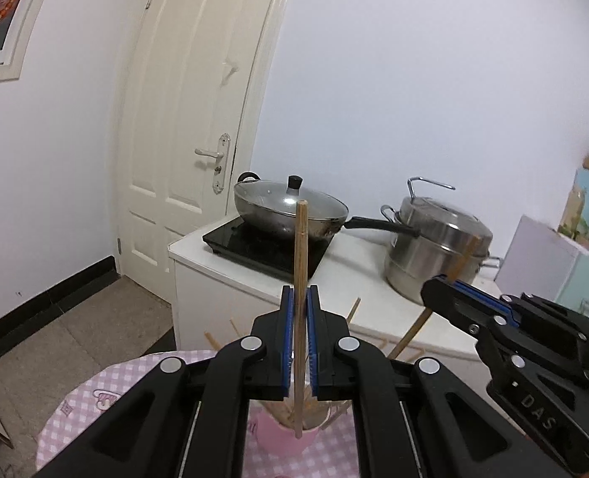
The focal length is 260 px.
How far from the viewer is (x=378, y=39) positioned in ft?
2.19

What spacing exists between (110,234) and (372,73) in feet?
5.64

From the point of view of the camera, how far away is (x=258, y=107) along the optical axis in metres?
0.88

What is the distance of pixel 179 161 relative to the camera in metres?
1.07

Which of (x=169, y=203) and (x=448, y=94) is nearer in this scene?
(x=448, y=94)

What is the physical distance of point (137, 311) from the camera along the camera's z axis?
1.28m

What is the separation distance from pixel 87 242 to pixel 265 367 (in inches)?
68.11

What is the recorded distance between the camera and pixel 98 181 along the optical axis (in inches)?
47.01

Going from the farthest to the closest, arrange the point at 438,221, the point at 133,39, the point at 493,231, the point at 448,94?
the point at 133,39 → the point at 493,231 → the point at 448,94 → the point at 438,221

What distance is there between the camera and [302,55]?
2.516 feet

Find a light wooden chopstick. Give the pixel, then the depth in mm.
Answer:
(300, 264), 128 mm

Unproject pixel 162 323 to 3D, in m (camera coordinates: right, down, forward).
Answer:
(-0.740, 0.478, 1.273)

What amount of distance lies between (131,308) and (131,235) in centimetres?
44.0

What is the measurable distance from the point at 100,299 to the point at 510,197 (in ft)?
6.99

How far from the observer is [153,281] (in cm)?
141.1

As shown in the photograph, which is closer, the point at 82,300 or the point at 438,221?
the point at 438,221

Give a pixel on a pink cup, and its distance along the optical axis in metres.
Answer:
(286, 440), 0.238 metres

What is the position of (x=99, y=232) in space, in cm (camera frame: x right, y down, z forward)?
(-124.6, -3.0, 131.4)

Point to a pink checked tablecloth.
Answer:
(88, 398)

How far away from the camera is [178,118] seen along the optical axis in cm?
100.2
